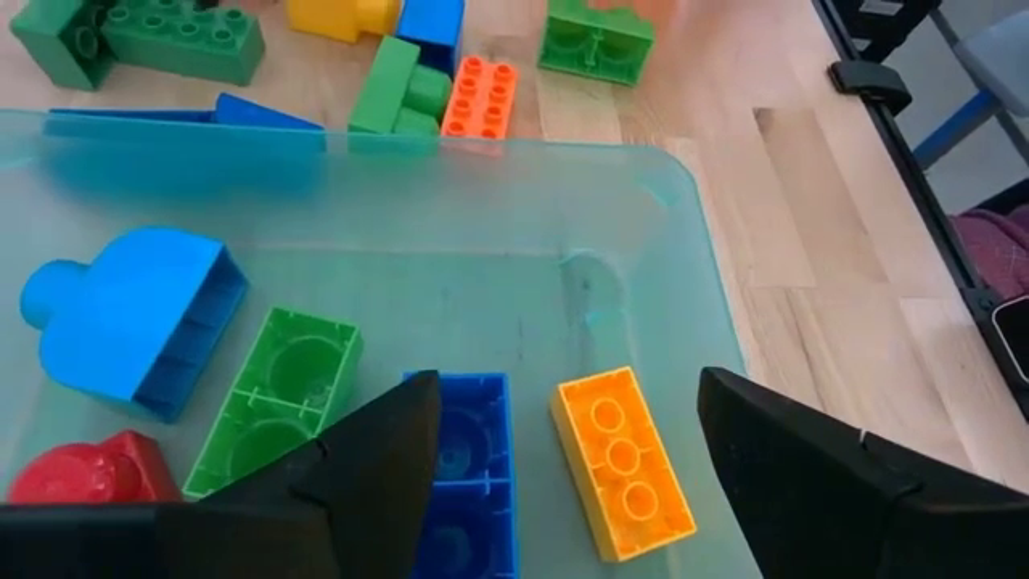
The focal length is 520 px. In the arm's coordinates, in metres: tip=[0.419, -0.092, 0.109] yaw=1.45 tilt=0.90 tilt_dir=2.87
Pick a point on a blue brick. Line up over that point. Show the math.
Blue brick: at (470, 467)
Where the gripper would land: (520, 449)
Gap right in the image ≈ -0.014 m
Gap up in the image ≈ -0.003 m
Image right, in the arm's axes = (cos(yaw), sin(yaw)) = (cos(1.45), sin(1.45)) = (0.121, 0.993)
Image up, in the arm's axes = (-sin(yaw), cos(yaw)) = (-0.993, 0.121)
Move = gap right × image right + gap up × image up = -0.014 × (0.121, 0.993) + (-0.003) × (-0.993, 0.121) = (0.001, -0.014) m
New position = tip + move = (0.419, -0.092) + (0.001, -0.014) = (0.420, -0.106) m
Distance to move = √(0.001² + (-0.014)²) = 0.014 m
Already lined up (within 0.02 m)? 0.014 < 0.02, so yes
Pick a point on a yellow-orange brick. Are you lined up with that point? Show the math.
Yellow-orange brick: at (627, 462)
Where the gripper would land: (520, 449)
Gap right in the image ≈ 0.047 m
Gap up in the image ≈ 0.006 m, after correcting for the viewing angle (in raw pixels, the point is below the landing spot)
Image right, in the arm's axes = (cos(yaw), sin(yaw)) = (cos(1.45), sin(1.45)) = (0.121, 0.993)
Image up, in the arm's axes = (-sin(yaw), cos(yaw)) = (-0.993, 0.121)
Move = gap right × image right + gap up × image up = 0.047 × (0.121, 0.993) + 0.006 × (-0.993, 0.121) = (0.000, 0.047) m
New position = tip + move = (0.419, -0.092) + (0.000, 0.047) = (0.419, -0.045) m
Distance to move = √(0.000² + 0.047²) = 0.047 m
Lined up (within 0.02 m)? 0.047 ≥ 0.02, so no
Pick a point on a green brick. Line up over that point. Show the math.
Green brick: at (277, 401)
Where the gripper would land: (520, 449)
Gap right in the image ≈ -0.077 m
Gap up in the image ≈ 0.017 m
Image right, in the arm's axes = (cos(yaw), sin(yaw)) = (cos(1.45), sin(1.45)) = (0.121, 0.993)
Image up, in the arm's axes = (-sin(yaw), cos(yaw)) = (-0.993, 0.121)
Move = gap right × image right + gap up × image up = -0.077 × (0.121, 0.993) + 0.017 × (-0.993, 0.121) = (-0.026, -0.074) m
New position = tip + move = (0.419, -0.092) + (-0.026, -0.074) = (0.393, -0.166) m
Distance to move = √((-0.026)² + (-0.074)²) = 0.078 m
Already lined up (within 0.02 m)? 0.078 ≥ 0.02, so no
